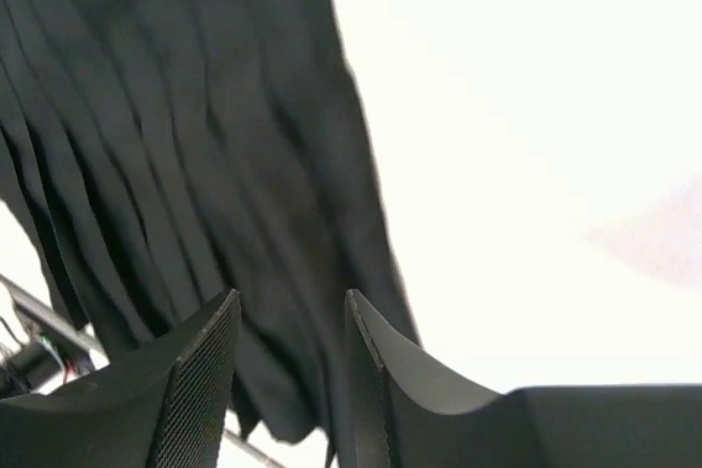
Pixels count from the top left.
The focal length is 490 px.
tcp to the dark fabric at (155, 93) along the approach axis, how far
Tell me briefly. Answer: 0.159 m in the pointing direction.
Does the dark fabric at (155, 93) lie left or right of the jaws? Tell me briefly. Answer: The dark fabric at (155, 93)? left.
